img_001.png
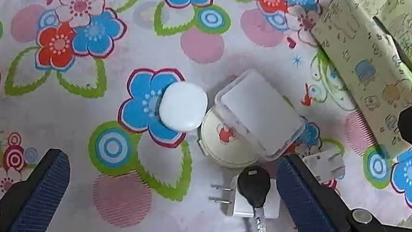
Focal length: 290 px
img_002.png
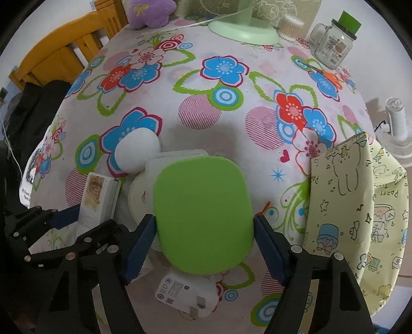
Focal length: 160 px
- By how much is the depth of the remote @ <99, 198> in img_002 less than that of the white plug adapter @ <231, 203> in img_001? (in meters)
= 0.111
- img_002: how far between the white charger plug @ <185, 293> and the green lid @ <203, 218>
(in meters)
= 0.061
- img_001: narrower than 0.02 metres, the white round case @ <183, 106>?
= no
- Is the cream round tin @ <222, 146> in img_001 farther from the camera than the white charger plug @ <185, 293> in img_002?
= yes
